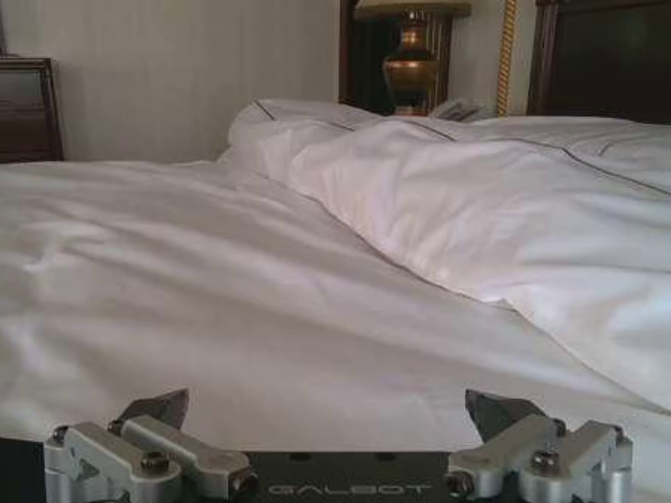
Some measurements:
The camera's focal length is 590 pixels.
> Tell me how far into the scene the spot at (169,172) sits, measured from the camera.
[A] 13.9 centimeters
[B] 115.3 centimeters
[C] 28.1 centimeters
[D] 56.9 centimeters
B
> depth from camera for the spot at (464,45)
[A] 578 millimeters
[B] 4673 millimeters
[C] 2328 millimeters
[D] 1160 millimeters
C
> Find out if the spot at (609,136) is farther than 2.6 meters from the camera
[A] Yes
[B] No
B
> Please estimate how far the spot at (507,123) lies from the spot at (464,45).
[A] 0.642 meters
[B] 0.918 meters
B
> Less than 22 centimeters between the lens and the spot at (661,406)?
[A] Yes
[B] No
B
